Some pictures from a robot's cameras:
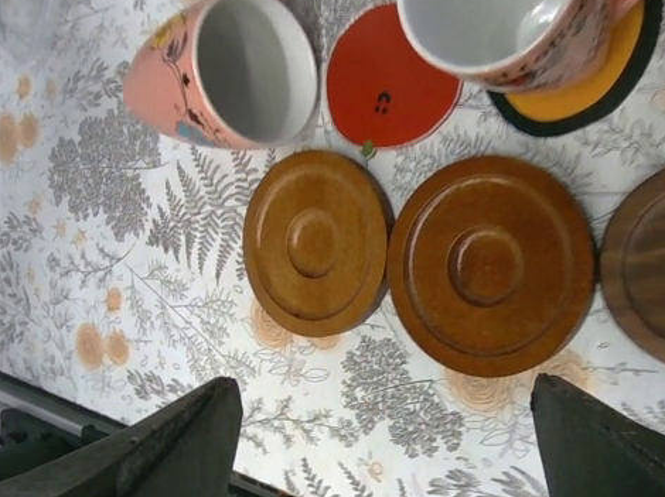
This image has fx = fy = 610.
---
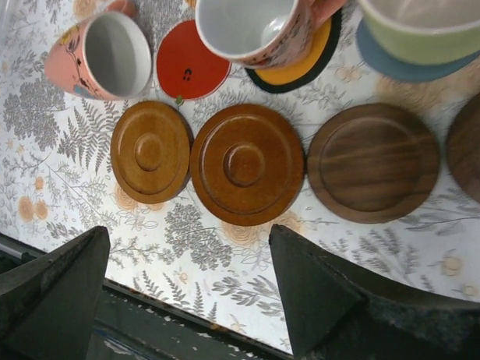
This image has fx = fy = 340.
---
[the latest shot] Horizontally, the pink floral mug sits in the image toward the left.
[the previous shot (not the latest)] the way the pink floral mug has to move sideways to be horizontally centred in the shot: right.
